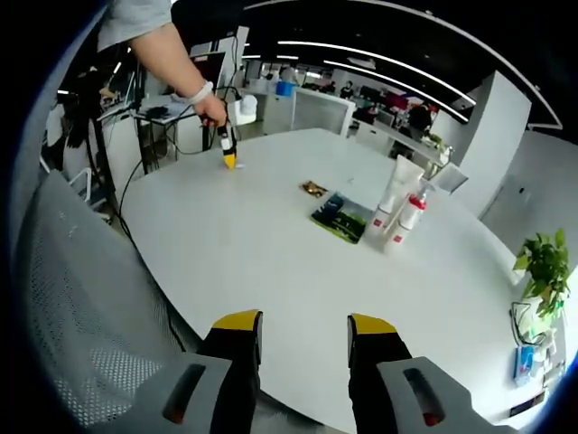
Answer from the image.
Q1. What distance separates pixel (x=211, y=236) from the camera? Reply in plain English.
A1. Seen from the camera, pixel (x=211, y=236) lies at a depth of 31.0 cm.

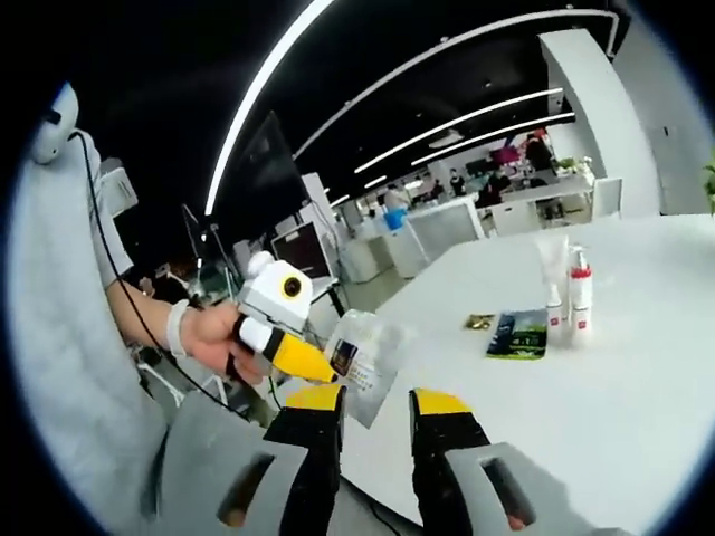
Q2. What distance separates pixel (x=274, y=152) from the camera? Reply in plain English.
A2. Seen from the camera, pixel (x=274, y=152) lies at a depth of 63.8 cm.

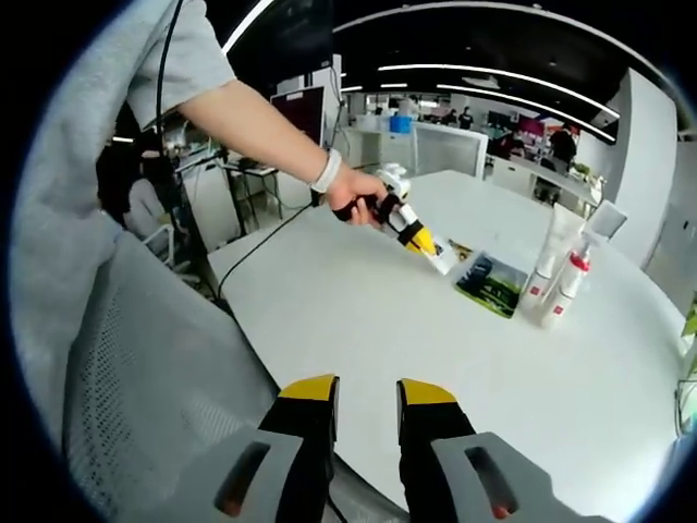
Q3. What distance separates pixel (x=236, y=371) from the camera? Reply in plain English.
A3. Seen from the camera, pixel (x=236, y=371) lies at a depth of 23.8 cm.

